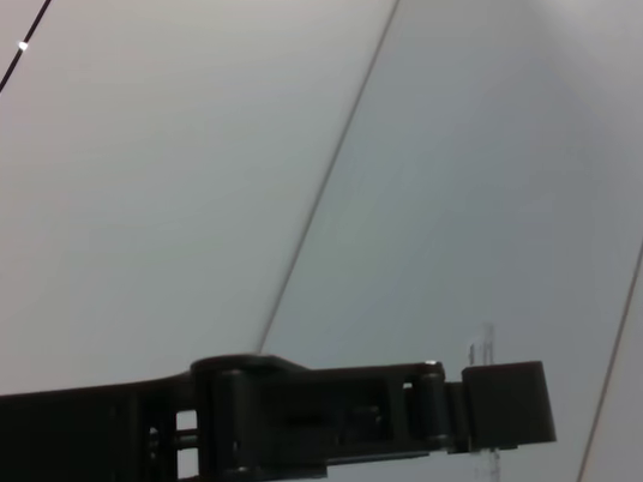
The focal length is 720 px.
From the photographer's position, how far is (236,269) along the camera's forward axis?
805 millimetres

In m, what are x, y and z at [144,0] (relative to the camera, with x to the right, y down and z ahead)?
(-0.184, -0.251, 0.766)

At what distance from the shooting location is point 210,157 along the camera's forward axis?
0.80 meters

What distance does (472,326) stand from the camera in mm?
610

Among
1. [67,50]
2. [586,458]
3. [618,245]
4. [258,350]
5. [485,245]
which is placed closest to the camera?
[586,458]

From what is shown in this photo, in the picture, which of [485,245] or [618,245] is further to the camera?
[485,245]

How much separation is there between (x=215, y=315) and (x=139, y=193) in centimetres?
15.4

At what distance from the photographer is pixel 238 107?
81.6 centimetres

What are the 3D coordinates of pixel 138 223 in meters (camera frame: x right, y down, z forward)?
(-0.189, -0.018, 0.751)

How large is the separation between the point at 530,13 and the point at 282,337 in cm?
42.3

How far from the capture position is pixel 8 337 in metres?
0.68

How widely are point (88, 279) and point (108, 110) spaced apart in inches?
6.80

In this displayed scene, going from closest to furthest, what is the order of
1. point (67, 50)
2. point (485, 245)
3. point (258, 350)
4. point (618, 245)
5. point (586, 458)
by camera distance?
point (586, 458) → point (618, 245) → point (485, 245) → point (67, 50) → point (258, 350)

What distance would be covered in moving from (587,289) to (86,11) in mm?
541

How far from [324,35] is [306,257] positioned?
271mm

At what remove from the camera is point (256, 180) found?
32.41 inches

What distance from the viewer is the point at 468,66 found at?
783mm

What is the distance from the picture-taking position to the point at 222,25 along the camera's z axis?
31.95 inches

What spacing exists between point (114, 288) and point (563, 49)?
1.617 ft

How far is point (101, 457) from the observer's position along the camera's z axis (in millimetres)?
116

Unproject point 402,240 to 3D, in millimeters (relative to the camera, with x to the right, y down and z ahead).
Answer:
(81, -1, 725)

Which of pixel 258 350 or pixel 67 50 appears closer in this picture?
pixel 67 50

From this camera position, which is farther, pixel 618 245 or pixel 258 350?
pixel 258 350
